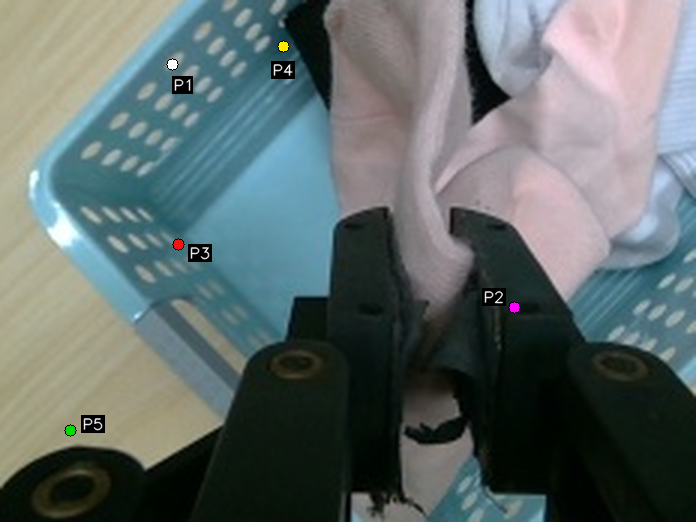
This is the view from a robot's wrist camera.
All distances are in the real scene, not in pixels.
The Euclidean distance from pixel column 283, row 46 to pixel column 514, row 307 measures 24.2 cm.
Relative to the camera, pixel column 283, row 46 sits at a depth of 29.3 cm.
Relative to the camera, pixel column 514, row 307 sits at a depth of 8.1 cm.
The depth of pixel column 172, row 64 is 24.0 cm.
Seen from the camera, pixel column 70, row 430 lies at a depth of 32.0 cm.
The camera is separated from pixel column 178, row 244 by 29.4 cm.
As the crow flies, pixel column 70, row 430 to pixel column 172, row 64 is 18.7 cm.
